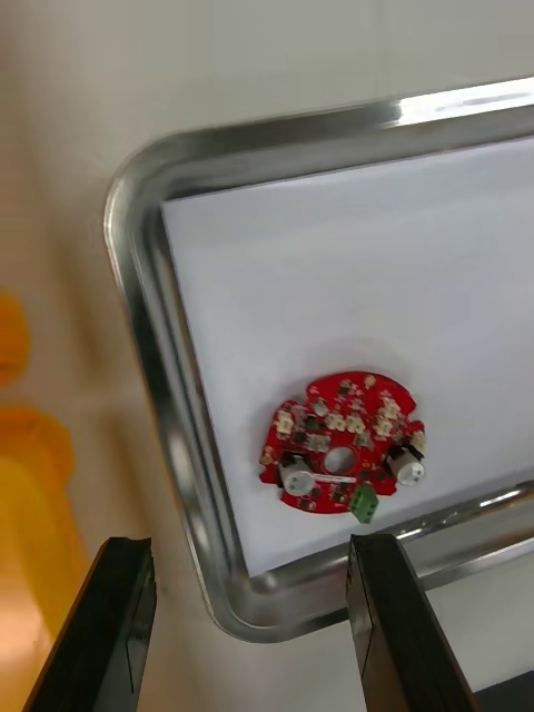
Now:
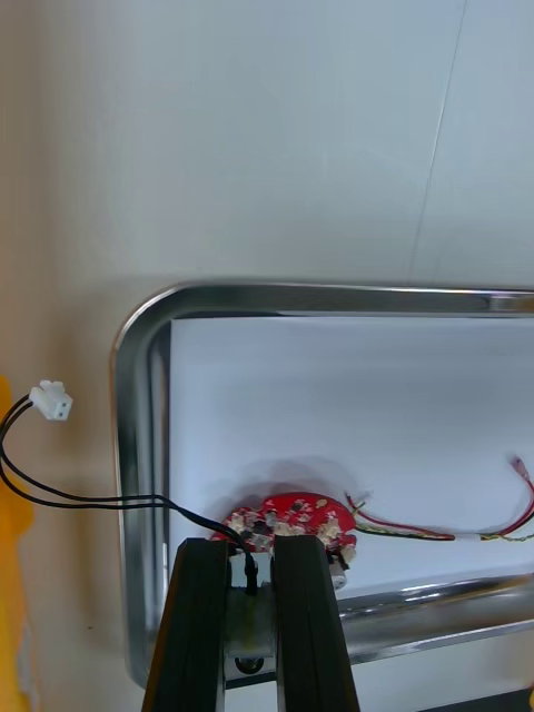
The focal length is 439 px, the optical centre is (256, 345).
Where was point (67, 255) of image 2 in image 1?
[49, 163]
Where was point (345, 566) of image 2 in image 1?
[419, 455]
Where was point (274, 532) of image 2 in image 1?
[328, 426]
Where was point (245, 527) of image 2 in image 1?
[296, 427]
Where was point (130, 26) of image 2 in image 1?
out of view
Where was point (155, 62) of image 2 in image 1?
out of view
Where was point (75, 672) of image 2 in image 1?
[160, 647]
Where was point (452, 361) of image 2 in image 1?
[466, 201]
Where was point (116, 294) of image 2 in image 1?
[104, 194]
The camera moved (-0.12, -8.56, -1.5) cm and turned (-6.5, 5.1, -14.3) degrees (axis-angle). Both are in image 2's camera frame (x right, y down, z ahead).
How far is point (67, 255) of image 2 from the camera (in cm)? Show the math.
Match in image 1: (49, 163)
Lens distortion: small
Without the rotation = (49, 163) rotated by (6.5, -5.1, 14.3) degrees = (49, 35)
Parallax in y = 35 - 255 = -220 px
Pixels from centre = 35 - 345 = -310 px
Depth = (focal length * move down - pixels from centre * move ahead) / parallax = (439 * (-8.56) - (-310) * (-1.5)) / (-220) = (-3757.84 - 465) / (-220) = -4222.84 / (-220) = 19.2 cm
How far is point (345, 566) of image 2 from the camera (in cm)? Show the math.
Match in image 1: (419, 455)
Lens distortion: small
Without the rotation = (419, 455) rotated by (6.5, -5.1, 14.3) degrees = (348, 432)
Parallax in y = 432 - 566 = -134 px
Pixels from centre = 432 - 345 = 87 px
Depth = (focal length * move down - pixels from centre * move ahead) / parallax = (439 * (-8.56) - 87 * (-1.5)) / (-134) = (-3757.84 - (-130.5)) / (-134) = -3627.34 / (-134) = 27.1 cm
